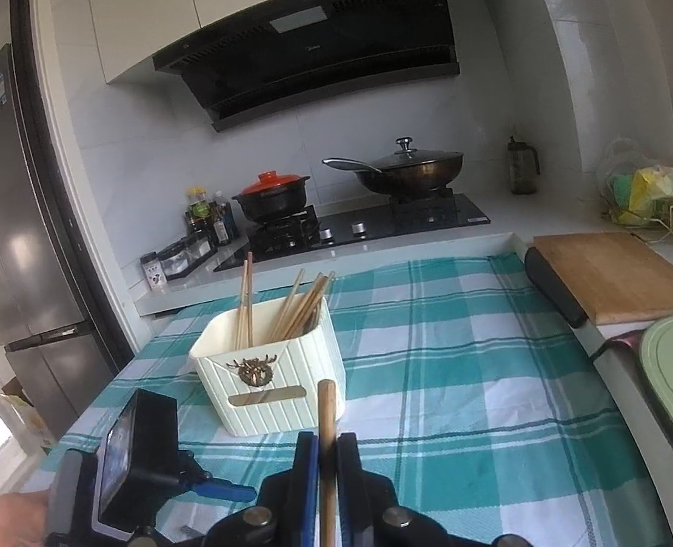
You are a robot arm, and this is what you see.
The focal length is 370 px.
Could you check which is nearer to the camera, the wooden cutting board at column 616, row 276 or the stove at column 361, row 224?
The wooden cutting board is the nearer one.
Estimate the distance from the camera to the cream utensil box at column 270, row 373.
It's 38.7 centimeters away.
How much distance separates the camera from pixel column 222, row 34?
Its depth is about 87.7 centimeters.
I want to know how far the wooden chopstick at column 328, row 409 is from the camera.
12.8 centimeters.
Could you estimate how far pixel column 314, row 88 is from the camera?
The camera is 116.8 centimeters from pixel column 314, row 88.
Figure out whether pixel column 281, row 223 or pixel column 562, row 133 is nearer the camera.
Pixel column 562, row 133 is closer.
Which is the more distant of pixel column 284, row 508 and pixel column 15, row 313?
Pixel column 15, row 313 is further away.
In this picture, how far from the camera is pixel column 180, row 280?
The camera is 104.9 centimeters from pixel column 180, row 280.
